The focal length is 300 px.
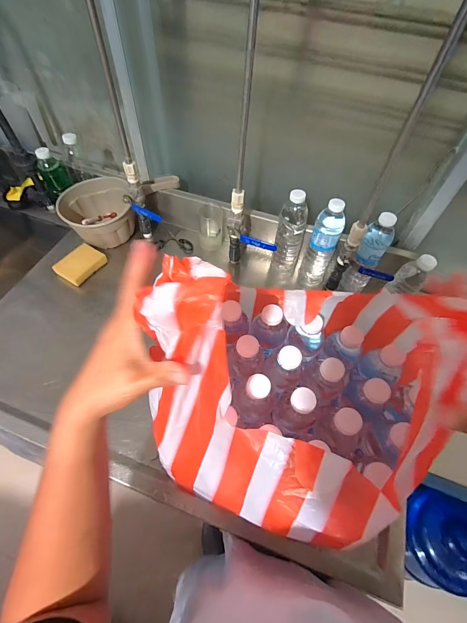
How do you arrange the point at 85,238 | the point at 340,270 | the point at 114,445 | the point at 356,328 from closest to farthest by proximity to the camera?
the point at 356,328
the point at 114,445
the point at 340,270
the point at 85,238

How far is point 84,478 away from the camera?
271 mm

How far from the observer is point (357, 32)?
25.88 inches

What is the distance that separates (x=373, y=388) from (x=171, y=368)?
0.29m

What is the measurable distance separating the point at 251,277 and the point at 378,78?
1.758 feet

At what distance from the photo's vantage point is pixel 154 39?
0.62 meters

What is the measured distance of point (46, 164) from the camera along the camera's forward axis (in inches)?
29.69

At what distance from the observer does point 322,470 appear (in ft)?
0.95

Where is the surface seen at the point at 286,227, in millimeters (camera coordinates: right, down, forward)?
(120, -189, 679)

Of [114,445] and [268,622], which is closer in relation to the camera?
[268,622]

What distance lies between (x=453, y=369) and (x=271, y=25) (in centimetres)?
82.6

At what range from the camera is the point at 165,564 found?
1.32 m

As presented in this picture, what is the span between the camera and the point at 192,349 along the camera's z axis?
0.24 meters

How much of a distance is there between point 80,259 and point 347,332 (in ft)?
2.07

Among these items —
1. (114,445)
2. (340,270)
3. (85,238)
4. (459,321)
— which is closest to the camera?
(459,321)

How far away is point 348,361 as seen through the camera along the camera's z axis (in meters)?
0.47

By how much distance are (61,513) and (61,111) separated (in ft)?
3.30

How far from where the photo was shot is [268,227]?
0.75 metres

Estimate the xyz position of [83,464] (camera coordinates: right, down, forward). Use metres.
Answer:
(-0.132, 0.134, 0.266)

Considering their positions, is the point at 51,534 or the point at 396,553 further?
the point at 396,553

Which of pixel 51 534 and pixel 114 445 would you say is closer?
pixel 51 534

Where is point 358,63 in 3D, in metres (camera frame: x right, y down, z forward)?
(0.284, -0.565, 0.691)

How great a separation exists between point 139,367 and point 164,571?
1.52 meters
